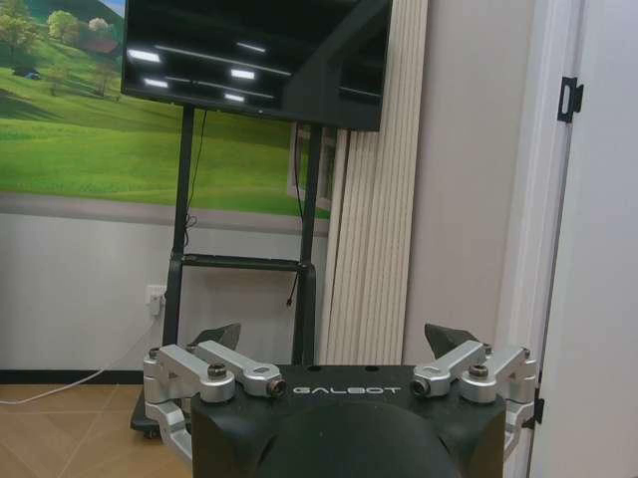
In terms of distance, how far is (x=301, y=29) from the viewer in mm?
1455

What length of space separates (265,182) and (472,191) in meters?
0.84

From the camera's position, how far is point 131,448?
4.054 feet

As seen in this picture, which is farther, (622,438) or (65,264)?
(65,264)

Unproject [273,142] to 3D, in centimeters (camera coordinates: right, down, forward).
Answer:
(-17.6, -43.4, 170.7)

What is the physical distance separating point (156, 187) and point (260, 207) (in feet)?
1.45

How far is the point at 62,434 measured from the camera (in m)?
1.27

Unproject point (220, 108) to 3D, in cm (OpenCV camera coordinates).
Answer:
(-33.9, -48.9, 141.8)

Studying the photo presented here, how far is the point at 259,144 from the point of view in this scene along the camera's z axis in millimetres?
1696

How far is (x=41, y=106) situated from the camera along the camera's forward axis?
1507 mm

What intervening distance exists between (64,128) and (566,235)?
5.975 ft

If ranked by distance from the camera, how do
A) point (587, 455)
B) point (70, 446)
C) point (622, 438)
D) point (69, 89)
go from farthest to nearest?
point (69, 89) → point (70, 446) → point (587, 455) → point (622, 438)

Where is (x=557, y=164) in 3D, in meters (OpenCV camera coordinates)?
(0.708, -0.225, 1.124)

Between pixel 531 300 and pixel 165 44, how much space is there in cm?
145.1

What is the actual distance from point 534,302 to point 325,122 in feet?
3.14

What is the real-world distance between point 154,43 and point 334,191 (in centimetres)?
85.6

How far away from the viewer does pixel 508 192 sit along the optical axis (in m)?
1.21

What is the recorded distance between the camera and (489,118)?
4.312ft

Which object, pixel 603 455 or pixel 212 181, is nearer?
pixel 603 455

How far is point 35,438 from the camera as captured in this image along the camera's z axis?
1.24 metres

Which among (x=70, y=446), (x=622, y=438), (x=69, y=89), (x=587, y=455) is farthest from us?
(x=69, y=89)

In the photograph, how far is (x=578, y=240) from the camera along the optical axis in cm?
111.4

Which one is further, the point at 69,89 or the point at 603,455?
the point at 69,89
